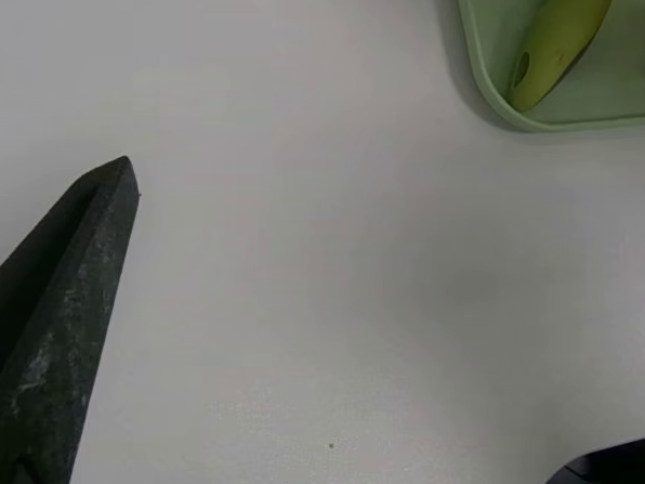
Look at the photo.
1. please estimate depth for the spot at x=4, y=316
8.8 centimeters.
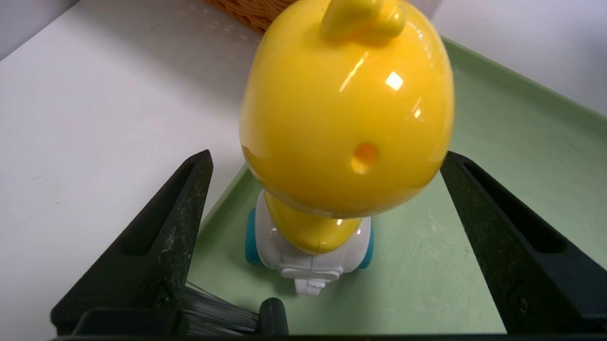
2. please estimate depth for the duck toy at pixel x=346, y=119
5.7 centimeters.
